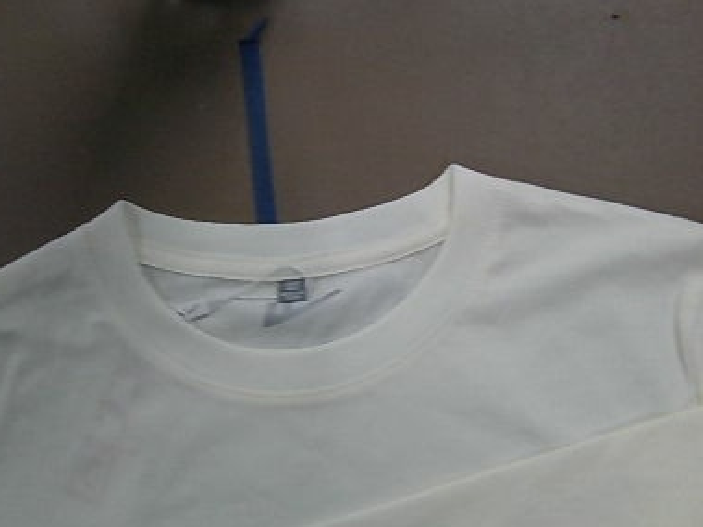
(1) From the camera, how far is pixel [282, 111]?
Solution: From the lens, pixel [282, 111] is about 43.2 cm away.
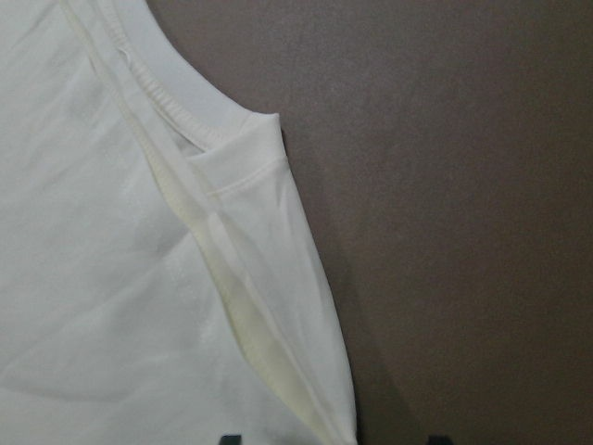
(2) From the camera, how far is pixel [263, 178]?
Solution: From the lens, pixel [263, 178] is about 18.9 cm away.
